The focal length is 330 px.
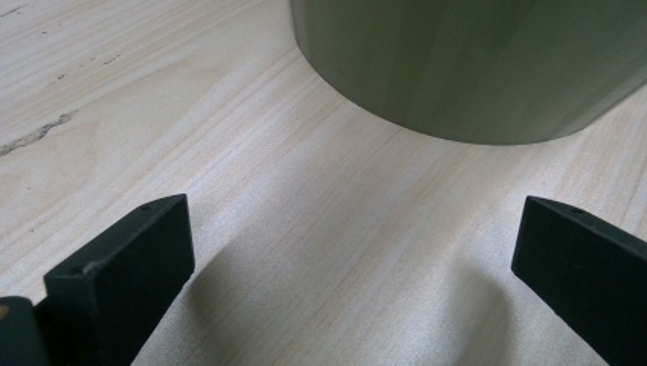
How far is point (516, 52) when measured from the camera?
3.54 inches

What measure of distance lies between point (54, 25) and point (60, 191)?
9.6 centimetres

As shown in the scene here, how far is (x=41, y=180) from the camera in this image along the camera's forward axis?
11.5cm

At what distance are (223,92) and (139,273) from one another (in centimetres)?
9.3

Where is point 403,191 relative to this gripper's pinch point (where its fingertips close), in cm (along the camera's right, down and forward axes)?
(1.9, -0.5, 0.3)

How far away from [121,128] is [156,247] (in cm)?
8.1

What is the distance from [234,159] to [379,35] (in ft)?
0.214

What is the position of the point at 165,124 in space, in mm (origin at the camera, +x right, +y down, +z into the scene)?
(-62, -23, 129)

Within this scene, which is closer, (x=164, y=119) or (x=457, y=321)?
(x=457, y=321)

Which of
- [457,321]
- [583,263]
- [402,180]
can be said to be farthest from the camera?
[402,180]

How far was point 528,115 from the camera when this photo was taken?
0.111 m

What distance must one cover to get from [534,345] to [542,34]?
0.085 metres

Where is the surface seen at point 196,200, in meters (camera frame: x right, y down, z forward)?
(-0.044, 0.006, 0.113)

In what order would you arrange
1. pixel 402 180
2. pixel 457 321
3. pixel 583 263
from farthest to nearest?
pixel 402 180 → pixel 457 321 → pixel 583 263

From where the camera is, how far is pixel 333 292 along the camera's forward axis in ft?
0.327

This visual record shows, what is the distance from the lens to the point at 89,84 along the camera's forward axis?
138 millimetres

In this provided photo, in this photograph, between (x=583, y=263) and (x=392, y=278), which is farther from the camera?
(x=392, y=278)

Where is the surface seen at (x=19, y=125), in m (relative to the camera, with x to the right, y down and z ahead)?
(-0.117, -0.022, 0.126)

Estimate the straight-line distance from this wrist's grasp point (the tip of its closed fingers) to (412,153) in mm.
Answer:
32

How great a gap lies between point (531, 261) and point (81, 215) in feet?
0.443

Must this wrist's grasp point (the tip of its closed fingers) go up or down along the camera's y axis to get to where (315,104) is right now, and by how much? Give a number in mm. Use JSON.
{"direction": "up", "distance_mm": 40}

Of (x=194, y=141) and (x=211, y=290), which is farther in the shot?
(x=194, y=141)

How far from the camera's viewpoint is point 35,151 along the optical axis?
0.121 m

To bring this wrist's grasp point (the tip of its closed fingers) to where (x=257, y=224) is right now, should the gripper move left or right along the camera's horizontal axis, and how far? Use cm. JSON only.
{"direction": "left", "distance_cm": 3.2}

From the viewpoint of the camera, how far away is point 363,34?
107 mm

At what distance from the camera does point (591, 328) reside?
6.7 cm

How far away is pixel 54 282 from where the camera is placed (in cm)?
5.1
